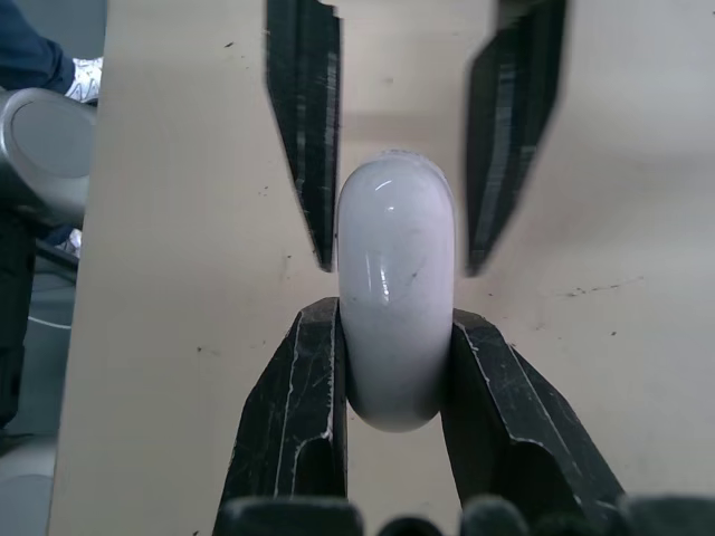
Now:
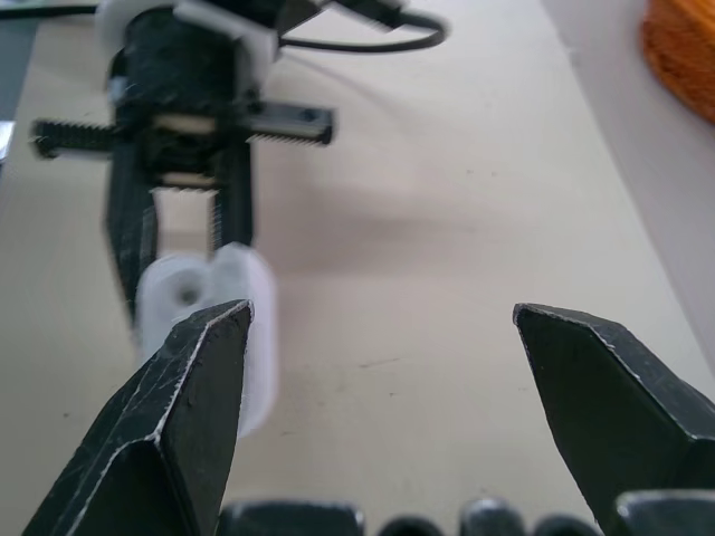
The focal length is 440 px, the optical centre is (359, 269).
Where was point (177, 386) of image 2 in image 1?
on the gripper
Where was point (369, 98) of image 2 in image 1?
out of view
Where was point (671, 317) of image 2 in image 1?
out of view
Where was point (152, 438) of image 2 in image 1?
on the gripper
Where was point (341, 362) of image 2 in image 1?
[545, 294]
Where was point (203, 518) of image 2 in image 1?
on the gripper
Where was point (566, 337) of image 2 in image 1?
on the gripper
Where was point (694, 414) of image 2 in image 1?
on the gripper
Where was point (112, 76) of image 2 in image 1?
out of view
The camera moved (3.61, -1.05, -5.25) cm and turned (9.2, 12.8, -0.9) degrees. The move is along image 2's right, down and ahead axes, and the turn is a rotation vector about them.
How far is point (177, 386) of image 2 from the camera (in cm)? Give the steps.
Same point in image 1: it moves with the camera, so can't triangulate
Depth by eye: about 6.3 cm
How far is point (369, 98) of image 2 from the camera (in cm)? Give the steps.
Same point in image 1: out of view, so can't triangulate
Depth by eye: about 27.5 cm
